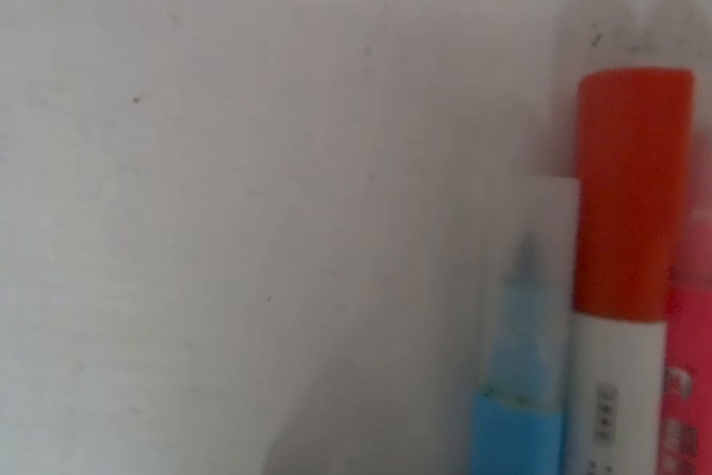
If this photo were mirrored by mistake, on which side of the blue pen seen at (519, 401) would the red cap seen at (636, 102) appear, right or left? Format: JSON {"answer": "left"}
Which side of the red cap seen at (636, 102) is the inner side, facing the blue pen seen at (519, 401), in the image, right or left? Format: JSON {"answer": "left"}
